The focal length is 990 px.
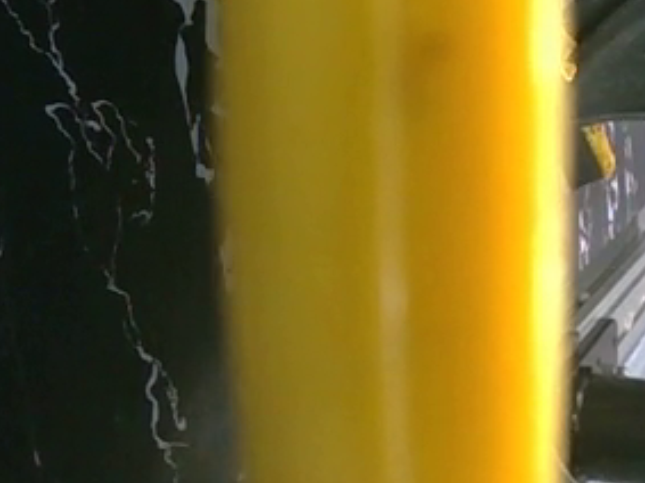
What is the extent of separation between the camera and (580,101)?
11.42 inches

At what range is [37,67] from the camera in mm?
212

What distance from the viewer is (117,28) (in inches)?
9.09

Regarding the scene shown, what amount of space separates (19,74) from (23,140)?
0.51 inches

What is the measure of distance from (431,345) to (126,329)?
0.195 metres

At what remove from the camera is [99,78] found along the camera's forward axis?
0.745 ft

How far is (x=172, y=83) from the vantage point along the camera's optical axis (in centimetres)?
24.8

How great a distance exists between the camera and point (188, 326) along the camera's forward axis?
0.257 m

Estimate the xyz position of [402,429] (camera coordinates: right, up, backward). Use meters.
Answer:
(0.004, -0.010, -0.050)

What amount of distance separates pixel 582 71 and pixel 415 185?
24.6 cm

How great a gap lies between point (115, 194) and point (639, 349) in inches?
22.72

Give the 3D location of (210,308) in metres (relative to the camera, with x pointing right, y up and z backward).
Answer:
(-0.028, -0.018, -0.266)

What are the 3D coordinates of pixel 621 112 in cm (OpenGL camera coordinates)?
(9.2, 4.0, -29.6)

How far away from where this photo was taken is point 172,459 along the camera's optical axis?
255 mm

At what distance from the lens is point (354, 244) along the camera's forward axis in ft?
0.165

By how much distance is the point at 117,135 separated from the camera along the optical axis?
0.762 ft

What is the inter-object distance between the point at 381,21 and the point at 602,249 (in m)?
0.612

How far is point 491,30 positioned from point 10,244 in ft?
0.568
